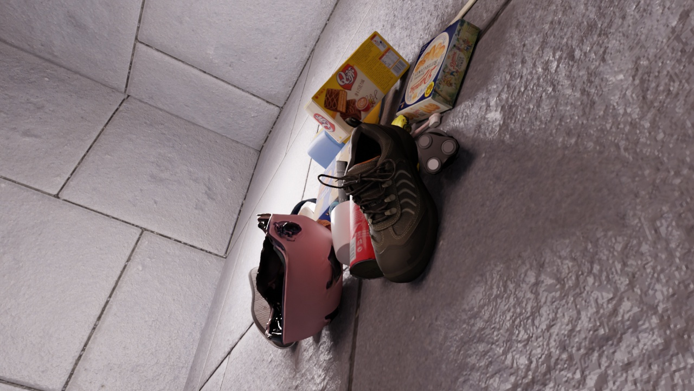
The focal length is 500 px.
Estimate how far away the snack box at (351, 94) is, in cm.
104.9
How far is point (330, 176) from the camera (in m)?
0.992
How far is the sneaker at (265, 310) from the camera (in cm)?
116.0
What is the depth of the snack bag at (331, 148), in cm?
117.9
